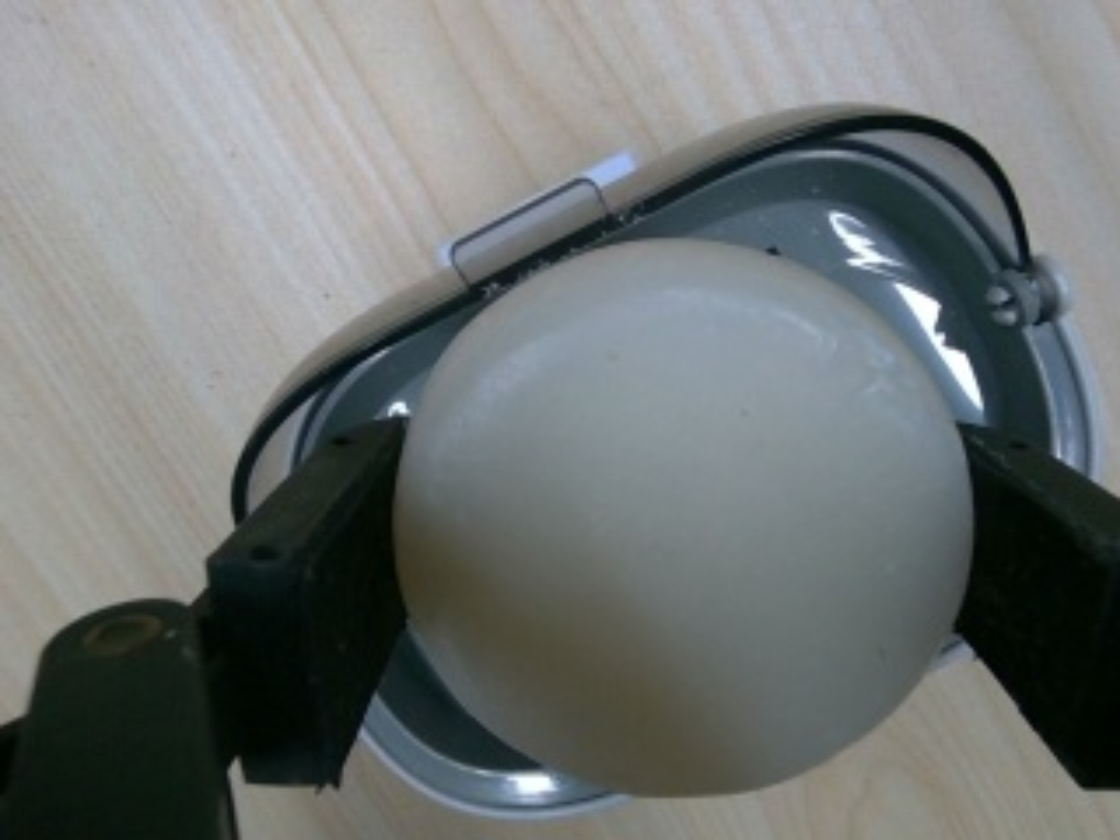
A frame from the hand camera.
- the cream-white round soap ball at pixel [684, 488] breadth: 6.2 cm
